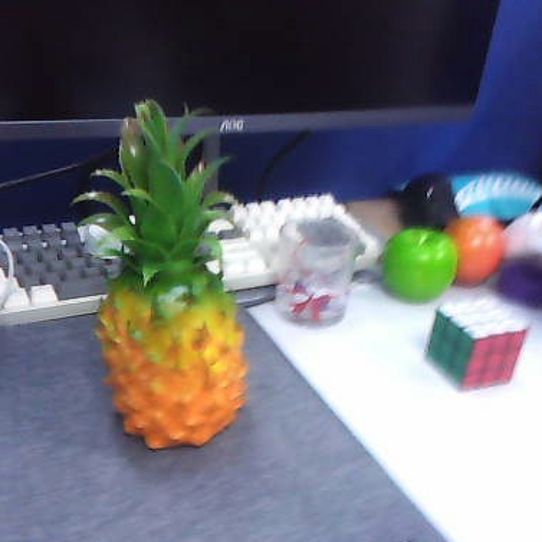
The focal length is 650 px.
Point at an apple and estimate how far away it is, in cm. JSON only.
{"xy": [420, 256], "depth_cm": 68.1}
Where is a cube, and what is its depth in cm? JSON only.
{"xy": [478, 337], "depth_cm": 54.6}
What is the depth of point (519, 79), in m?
0.908
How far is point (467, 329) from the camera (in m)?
0.554
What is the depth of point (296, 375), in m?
0.537
